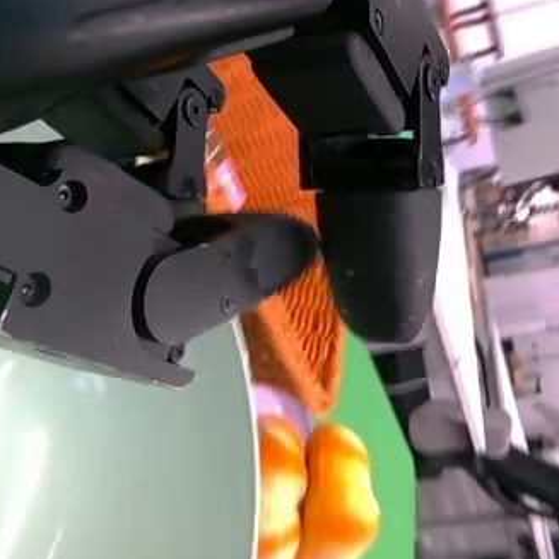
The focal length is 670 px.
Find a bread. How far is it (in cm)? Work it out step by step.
Position in the image: (315, 503)
Edge pixels: (303, 504), (380, 513)
Span in pixels = √((380 - 303)² + (513 - 504)²) = 78 px
Actual span ≈ 5.1 cm
Depth = focal length · actual span / span in pixels = 670 · 5.1 / 78 = 43.8 cm
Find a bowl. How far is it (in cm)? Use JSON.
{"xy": [0, 462], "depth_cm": 25.5}
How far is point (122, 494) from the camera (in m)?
0.27
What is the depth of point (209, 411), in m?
0.27
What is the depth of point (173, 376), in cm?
10.6
